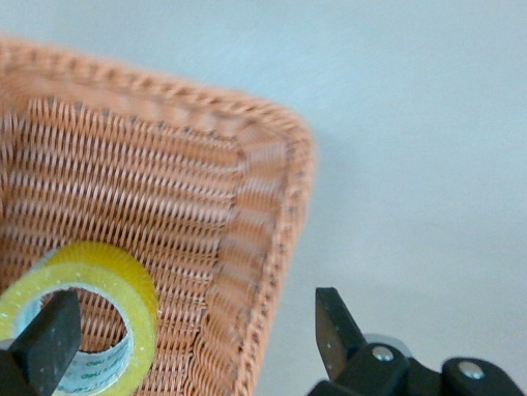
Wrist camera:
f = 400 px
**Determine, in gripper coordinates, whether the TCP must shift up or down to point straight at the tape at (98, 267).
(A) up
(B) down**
(B)

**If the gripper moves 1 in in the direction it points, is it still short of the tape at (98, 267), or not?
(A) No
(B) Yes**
(B)

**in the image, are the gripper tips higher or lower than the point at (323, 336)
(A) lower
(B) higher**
(B)

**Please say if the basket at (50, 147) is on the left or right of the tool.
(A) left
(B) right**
(A)

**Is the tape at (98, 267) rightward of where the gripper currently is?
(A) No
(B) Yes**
(A)

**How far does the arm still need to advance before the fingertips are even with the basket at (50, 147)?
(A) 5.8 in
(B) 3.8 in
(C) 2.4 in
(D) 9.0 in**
(A)

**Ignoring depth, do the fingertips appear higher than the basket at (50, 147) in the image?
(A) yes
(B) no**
(B)

